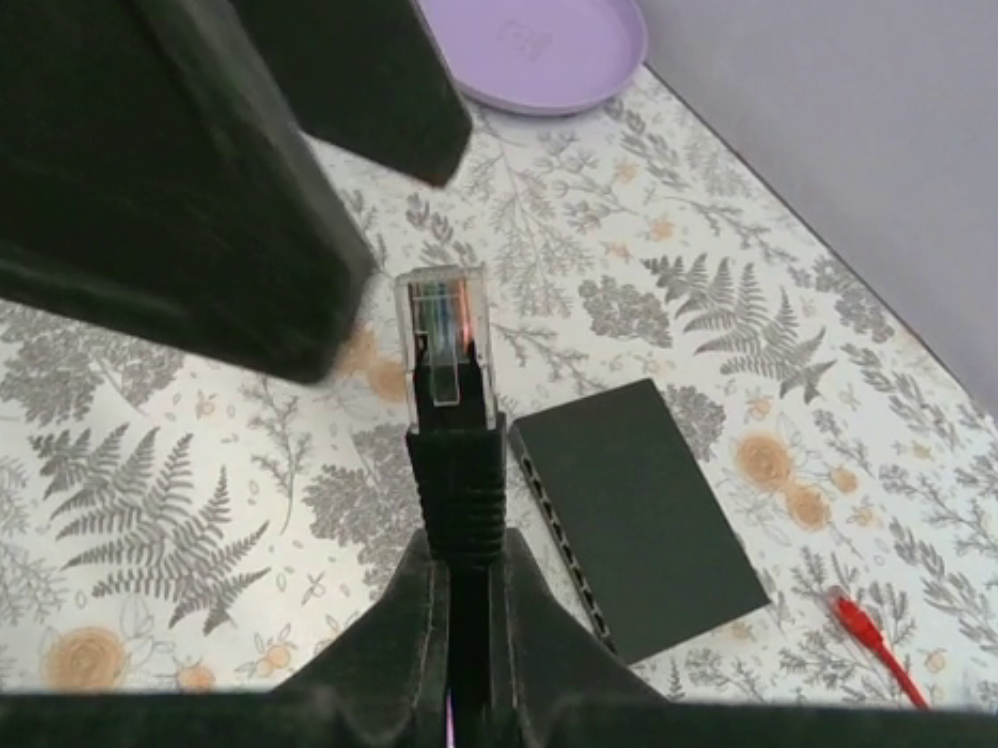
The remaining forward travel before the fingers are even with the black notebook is 17.6 cm.
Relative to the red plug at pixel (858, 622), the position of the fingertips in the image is higher.
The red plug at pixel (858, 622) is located 43.8 cm from the end effector's fingertips.
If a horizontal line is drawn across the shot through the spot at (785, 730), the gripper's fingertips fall above it.
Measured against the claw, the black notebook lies right.
